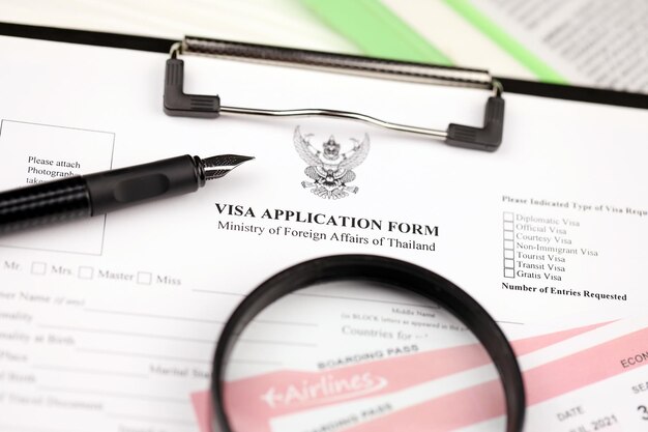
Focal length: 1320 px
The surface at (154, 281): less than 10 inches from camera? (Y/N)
N
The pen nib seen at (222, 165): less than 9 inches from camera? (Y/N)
N
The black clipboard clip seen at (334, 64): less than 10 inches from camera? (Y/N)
N
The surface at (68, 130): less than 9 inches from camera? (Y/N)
N
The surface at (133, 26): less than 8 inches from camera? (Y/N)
N
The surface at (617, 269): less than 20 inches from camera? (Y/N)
Y
